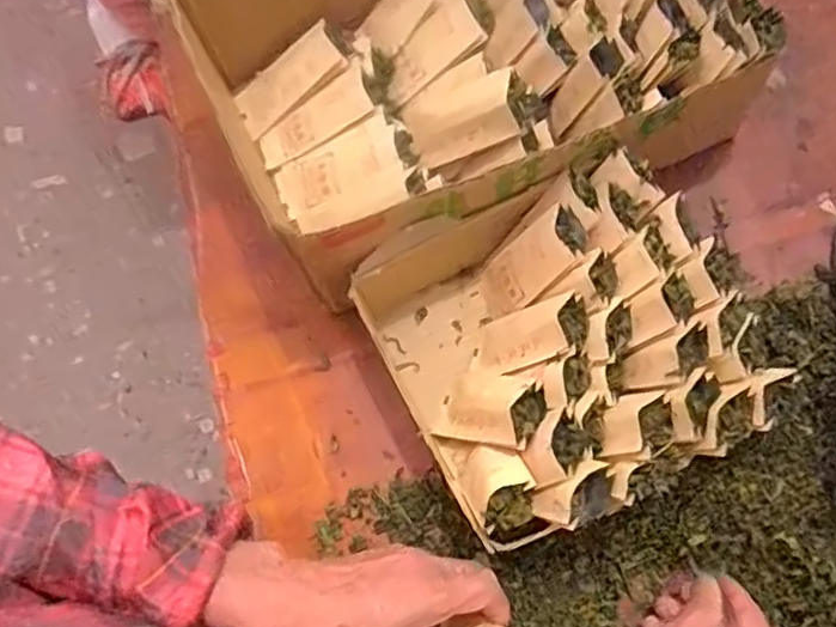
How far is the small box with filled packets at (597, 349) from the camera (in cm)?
48.4
